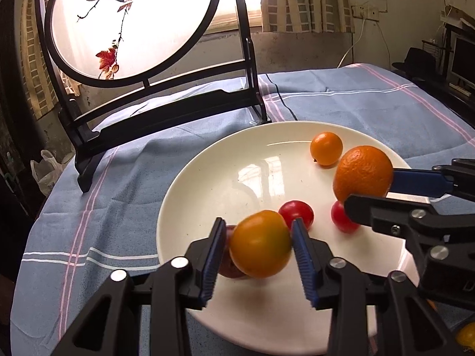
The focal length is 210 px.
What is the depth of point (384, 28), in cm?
82.6
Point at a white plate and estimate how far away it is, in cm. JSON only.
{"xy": [227, 167], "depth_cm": 24.5}
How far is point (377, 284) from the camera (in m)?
0.07
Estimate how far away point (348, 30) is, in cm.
70.6
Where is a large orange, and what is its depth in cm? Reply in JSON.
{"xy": [363, 176], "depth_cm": 10.9}
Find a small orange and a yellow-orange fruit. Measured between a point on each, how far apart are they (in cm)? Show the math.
Small orange: pixel (326, 149), depth ≈ 22.2 cm
Yellow-orange fruit: pixel (260, 243), depth ≈ 10.2 cm
Difference in the image plane ≈ 9.7 cm
Depth difference = 22.2 - 10.2 = 12.0 cm
Total distance = √(difference in the image plane² + depth difference²) = √(9.7² + 12.0²) = 15.4 cm
